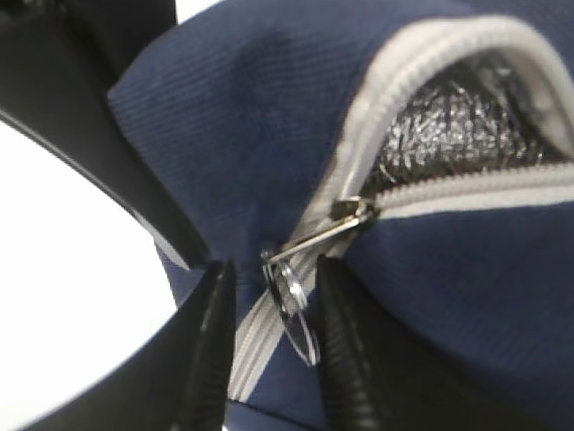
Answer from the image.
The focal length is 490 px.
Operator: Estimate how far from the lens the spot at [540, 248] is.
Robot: 8.4cm
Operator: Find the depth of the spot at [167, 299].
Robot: 28.5cm
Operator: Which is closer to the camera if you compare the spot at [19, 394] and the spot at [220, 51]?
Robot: the spot at [220, 51]
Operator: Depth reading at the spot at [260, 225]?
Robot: 10.9cm
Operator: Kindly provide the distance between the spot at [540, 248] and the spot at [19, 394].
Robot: 28.6cm
